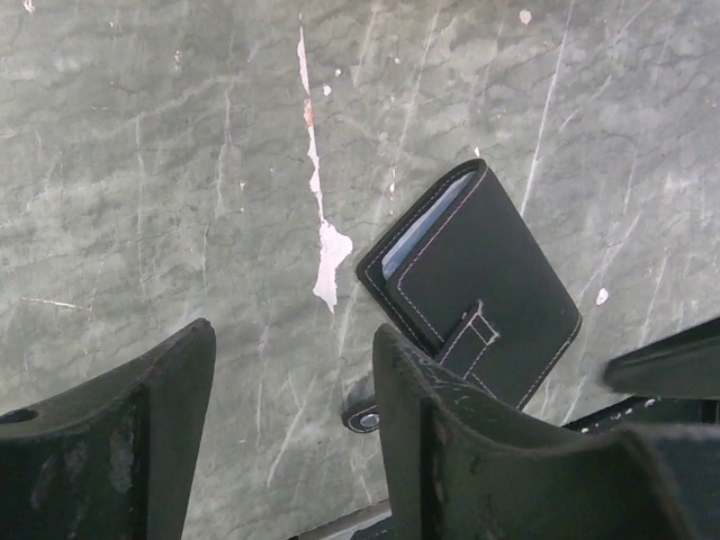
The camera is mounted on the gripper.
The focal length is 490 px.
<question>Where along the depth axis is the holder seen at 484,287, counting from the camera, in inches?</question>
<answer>around 8.9 in</answer>
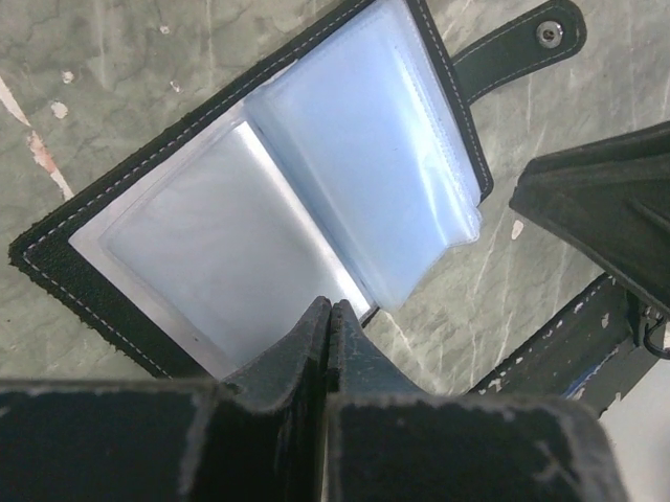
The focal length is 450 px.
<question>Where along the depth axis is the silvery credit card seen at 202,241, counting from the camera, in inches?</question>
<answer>around 5.5 in</answer>
